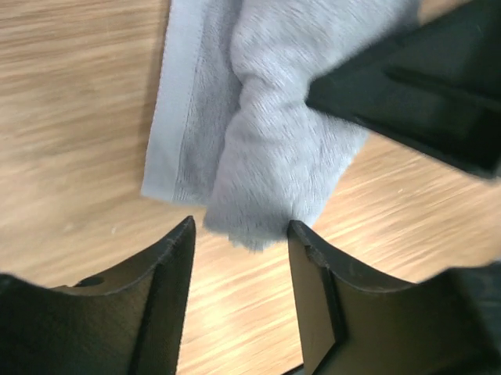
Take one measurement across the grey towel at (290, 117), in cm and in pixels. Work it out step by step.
Actual size: about 10.1 cm
Edges: (158, 96), (362, 129)
Size in the image = sqrt((362 - 158)^2 + (129 - 96)^2) = 207 px
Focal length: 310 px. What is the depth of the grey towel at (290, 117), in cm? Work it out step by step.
Depth = focal length * actual size / size in the image = 310 * 10.1 / 207 = 15.1 cm
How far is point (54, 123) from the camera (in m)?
0.136
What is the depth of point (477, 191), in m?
0.285
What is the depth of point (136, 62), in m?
0.139
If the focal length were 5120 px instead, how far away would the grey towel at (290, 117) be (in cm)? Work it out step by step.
Depth = focal length * actual size / size in the image = 5120 * 10.1 / 207 = 249.8 cm
